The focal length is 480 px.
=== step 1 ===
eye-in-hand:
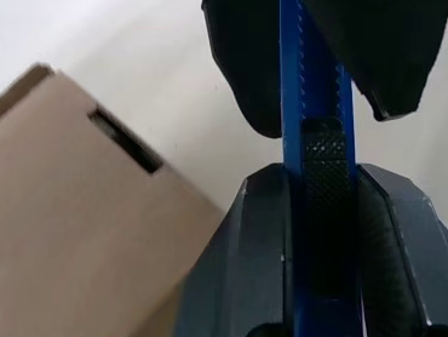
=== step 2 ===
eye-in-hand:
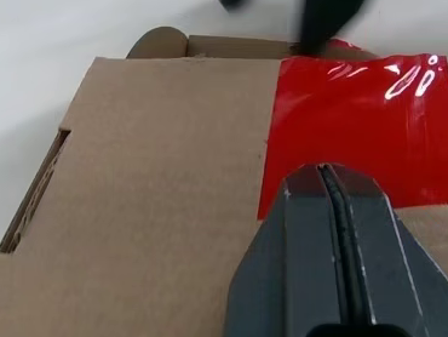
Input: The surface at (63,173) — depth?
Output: Estimated at 124mm.
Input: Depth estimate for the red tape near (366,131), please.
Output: I'd say 111mm.
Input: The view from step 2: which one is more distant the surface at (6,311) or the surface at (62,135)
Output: The surface at (62,135), it's more distant.
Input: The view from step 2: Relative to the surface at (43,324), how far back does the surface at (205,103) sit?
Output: by 29mm
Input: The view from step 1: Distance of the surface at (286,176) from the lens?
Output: It's roughly 85mm from the lens.
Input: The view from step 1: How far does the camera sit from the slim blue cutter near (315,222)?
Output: Maybe 88mm.
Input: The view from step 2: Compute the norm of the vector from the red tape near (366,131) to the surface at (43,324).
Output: Around 80mm, point to point.
